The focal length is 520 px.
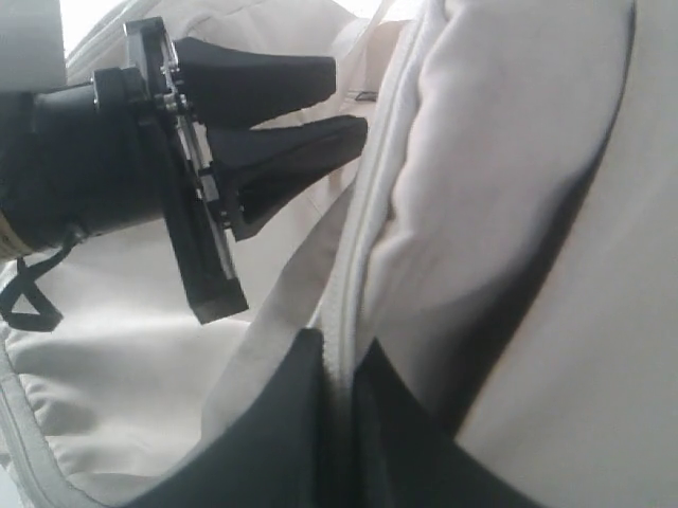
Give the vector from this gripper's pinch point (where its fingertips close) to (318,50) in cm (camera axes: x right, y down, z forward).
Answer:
(-1.7, -19.8, 35.6)

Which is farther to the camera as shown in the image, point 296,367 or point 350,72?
point 350,72

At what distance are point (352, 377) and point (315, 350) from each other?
11 millimetres

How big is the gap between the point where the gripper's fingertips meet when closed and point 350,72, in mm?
389

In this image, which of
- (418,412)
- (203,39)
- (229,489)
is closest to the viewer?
(229,489)

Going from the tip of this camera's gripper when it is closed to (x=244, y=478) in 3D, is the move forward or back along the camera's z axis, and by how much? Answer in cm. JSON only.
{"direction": "back", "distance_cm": 5.6}

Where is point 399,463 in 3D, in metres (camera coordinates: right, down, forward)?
(0.008, 0.030, 0.069)

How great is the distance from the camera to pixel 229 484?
0.062 m

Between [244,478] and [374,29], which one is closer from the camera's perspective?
[244,478]

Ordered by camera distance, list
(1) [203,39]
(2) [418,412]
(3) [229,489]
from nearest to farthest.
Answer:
(3) [229,489]
(2) [418,412]
(1) [203,39]

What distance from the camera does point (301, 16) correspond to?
466mm

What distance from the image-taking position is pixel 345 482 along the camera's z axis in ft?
0.292

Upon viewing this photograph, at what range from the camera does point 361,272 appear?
10.3 centimetres

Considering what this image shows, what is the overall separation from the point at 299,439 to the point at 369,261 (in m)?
0.041

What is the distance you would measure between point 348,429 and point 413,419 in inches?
0.58

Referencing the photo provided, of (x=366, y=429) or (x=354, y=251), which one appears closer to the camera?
(x=366, y=429)

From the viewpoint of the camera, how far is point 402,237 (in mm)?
109

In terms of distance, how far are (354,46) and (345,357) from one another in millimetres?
397

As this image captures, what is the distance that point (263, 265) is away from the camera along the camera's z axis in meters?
0.450

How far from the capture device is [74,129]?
202 millimetres

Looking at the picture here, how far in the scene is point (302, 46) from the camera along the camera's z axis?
468 millimetres

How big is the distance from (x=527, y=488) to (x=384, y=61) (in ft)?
1.331

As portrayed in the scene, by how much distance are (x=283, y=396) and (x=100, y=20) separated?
0.434 metres

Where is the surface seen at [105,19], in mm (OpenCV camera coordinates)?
(-187, -172, 424)

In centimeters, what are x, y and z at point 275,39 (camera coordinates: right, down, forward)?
(-5.3, -16.7, 45.2)

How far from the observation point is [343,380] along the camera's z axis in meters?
0.095
